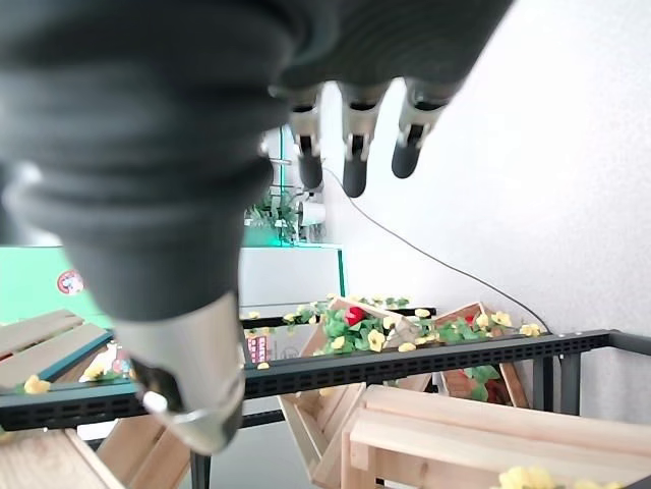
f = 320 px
Operator: How far is the point at (422,17) away from the point at (333,67)? Give it in cm. Number only.
Robot: 2.3
Operator: Check whether the distance from the camera to the point at (592,289) exceeds 30 cm.
Robot: yep
Operator: Report the depth value at the point at (205,311). Give it in cm. Number only.
Robot: 7.8
Operator: What's the depth to the point at (124,400)? Give it in cm. Number only.
Robot: 41.7
Operator: Camera distance of the point at (238,176)? Give it in cm. Number only.
Robot: 6.3
Operator: Roughly how far is the point at (124,400) from the point at (238,176) in the actual scene? Give it in cm. Number only.
Robot: 46.5
Operator: Distance between the point at (424,60) and the point at (205,311) please
Give it in cm. Number only.
Robot: 8.5
